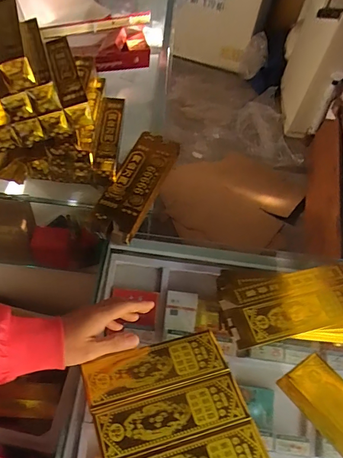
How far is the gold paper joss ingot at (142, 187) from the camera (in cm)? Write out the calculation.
Endpoints: (160, 135), (107, 231)
True size ≈ 21.7 cm
Apparent size = √((160 - 107)² + (231 - 135)²) = 110 px
Focal length ≈ 360 px
Distance = focal length × true size / apparent size = 360 × 21.7 / 110 = 71.0 cm
